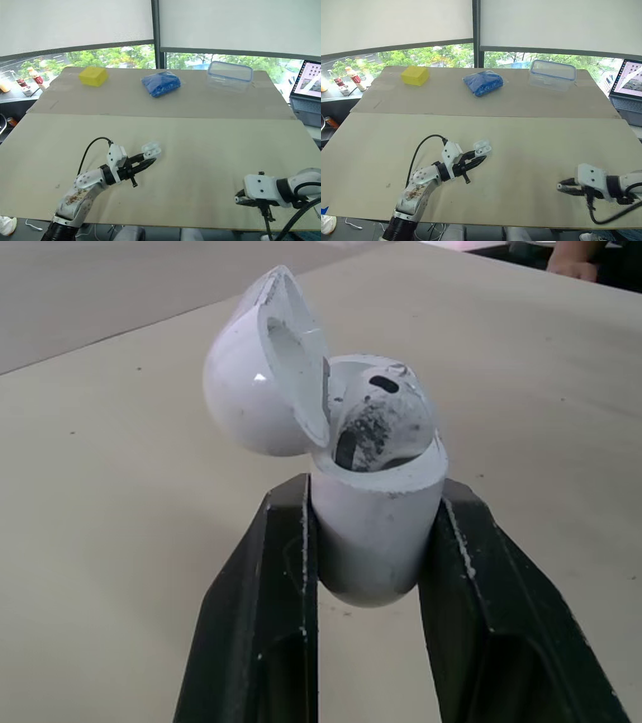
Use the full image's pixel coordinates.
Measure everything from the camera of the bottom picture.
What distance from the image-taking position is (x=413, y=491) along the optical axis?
0.067 meters

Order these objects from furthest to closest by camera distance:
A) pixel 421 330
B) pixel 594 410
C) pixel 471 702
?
pixel 421 330 → pixel 594 410 → pixel 471 702

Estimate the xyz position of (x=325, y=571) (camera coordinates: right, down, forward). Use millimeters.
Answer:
(1, 14, 81)

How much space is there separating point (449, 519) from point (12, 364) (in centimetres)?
26.3

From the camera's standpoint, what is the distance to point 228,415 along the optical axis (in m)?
0.063

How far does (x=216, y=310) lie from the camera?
1.121 ft

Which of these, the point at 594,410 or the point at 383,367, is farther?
the point at 594,410

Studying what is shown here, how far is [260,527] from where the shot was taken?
2.90 inches

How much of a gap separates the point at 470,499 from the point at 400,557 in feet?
0.048

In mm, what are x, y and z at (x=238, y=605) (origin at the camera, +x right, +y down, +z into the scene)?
(-10, 16, 64)

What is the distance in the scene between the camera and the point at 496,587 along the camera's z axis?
0.210ft

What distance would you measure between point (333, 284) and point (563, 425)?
0.243 m

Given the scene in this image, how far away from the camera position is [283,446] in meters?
0.066

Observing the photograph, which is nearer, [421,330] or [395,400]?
[395,400]

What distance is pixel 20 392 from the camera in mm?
234

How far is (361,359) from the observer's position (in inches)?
3.23

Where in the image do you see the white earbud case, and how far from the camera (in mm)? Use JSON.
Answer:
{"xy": [379, 547], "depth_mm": 73}

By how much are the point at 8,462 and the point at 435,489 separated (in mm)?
184
